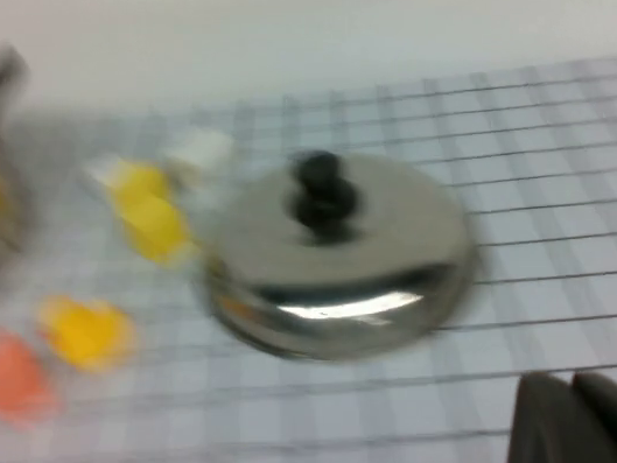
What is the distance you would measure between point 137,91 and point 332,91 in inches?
8.38

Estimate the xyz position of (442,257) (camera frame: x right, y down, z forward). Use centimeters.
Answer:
(9.3, 1.8, 49.4)

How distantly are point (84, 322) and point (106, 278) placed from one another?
0.282ft

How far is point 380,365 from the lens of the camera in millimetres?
460

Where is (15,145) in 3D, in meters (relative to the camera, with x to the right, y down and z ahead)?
(-0.307, -0.091, 0.728)

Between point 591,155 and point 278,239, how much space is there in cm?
28.8

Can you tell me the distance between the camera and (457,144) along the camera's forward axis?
651 mm

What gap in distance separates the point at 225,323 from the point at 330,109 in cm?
30.4

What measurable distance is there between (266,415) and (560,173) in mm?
326

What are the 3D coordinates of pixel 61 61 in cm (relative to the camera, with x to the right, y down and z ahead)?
(-26.0, -18.0, 73.2)

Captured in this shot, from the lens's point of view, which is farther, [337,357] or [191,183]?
[191,183]

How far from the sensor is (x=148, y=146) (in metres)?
0.711

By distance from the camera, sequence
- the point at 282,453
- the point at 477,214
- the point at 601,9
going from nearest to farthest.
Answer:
the point at 282,453
the point at 477,214
the point at 601,9

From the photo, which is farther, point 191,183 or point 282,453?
point 191,183

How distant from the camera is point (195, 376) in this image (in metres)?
0.480

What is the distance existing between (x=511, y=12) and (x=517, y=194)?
0.743 ft

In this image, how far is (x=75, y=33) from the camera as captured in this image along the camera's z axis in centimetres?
71.1

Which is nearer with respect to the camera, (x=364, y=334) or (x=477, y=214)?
(x=364, y=334)

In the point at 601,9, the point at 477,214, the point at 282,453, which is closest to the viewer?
the point at 282,453

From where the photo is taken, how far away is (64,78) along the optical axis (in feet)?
2.441

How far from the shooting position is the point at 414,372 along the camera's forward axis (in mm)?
451

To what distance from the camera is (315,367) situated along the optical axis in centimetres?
46.7

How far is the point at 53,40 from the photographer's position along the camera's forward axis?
715 millimetres
